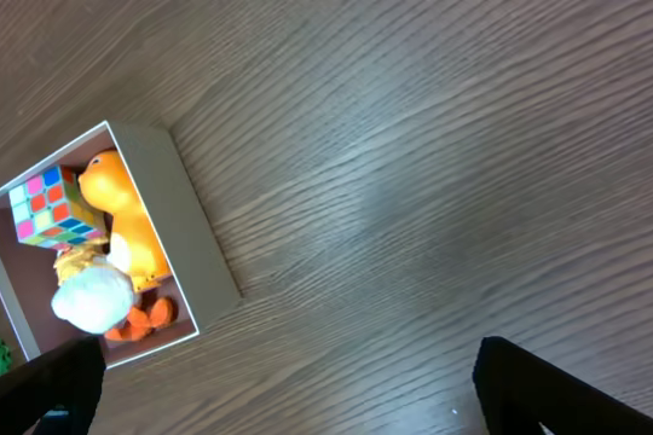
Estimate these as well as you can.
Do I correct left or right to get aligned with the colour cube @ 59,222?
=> left
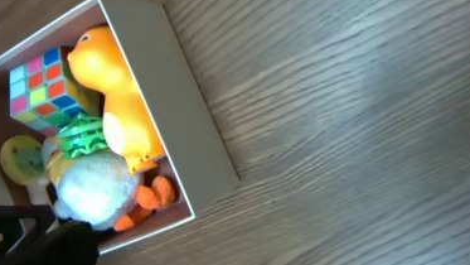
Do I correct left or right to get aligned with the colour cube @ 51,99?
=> left
